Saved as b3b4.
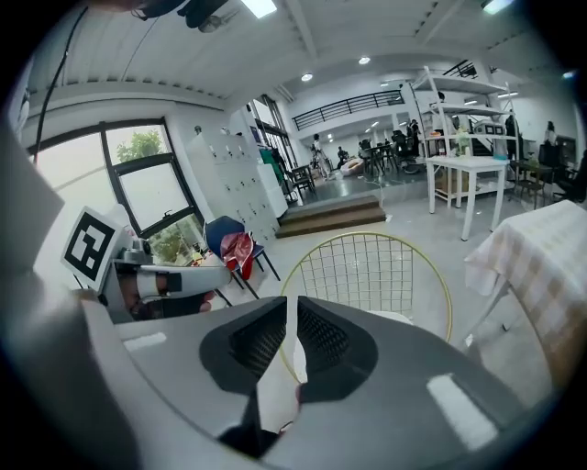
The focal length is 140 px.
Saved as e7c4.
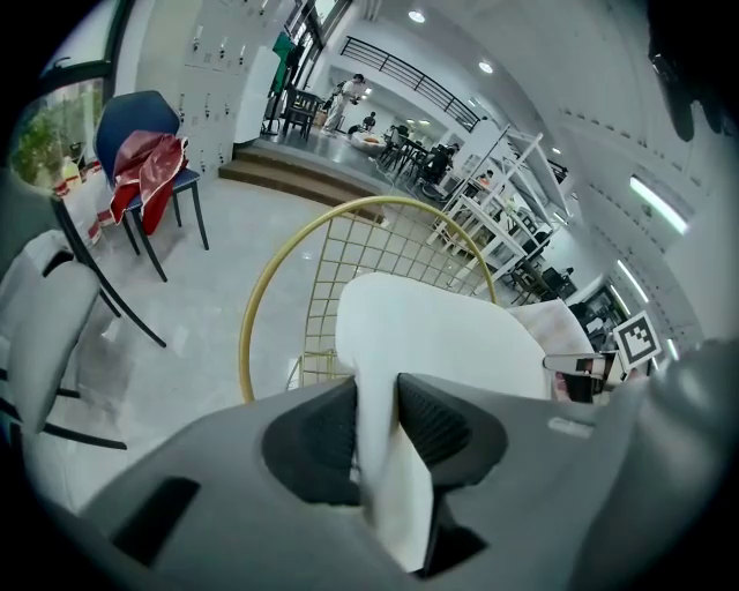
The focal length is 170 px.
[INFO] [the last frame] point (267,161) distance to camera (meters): 1.39
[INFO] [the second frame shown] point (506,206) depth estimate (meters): 1.40
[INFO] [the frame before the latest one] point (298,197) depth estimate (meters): 3.54
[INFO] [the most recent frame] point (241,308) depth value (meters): 0.69
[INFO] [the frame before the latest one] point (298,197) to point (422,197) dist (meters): 2.71
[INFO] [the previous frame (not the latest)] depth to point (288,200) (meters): 3.42
